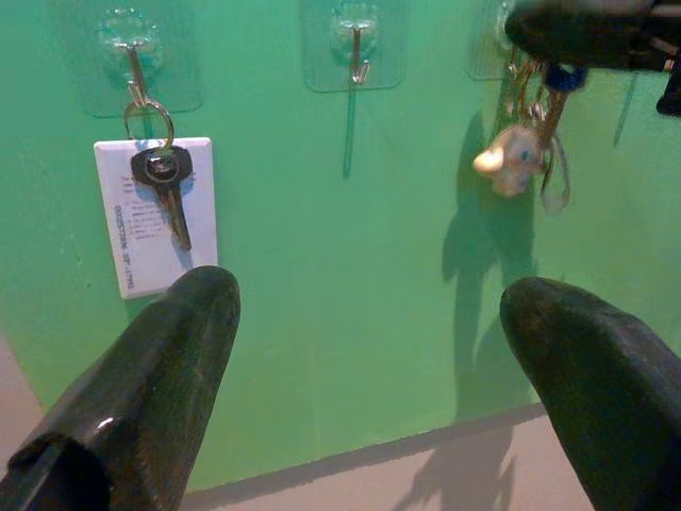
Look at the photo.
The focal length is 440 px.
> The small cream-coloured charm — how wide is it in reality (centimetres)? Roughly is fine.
3 cm
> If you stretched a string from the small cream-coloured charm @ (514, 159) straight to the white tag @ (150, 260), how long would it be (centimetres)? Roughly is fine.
20 cm
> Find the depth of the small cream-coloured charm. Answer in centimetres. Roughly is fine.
24 cm
